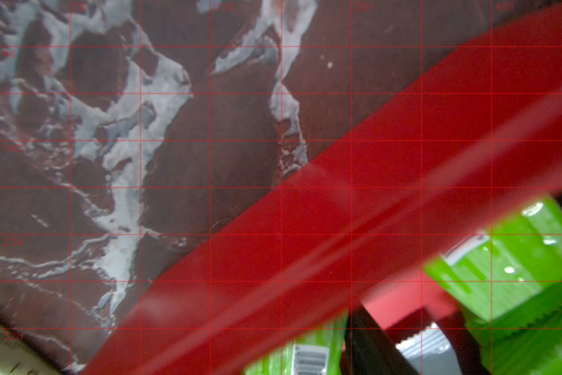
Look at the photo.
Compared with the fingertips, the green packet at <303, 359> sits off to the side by 0.7 cm to the right.
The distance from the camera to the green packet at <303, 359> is 8.7 cm.
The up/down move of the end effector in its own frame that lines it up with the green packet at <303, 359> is 0.9 cm down.
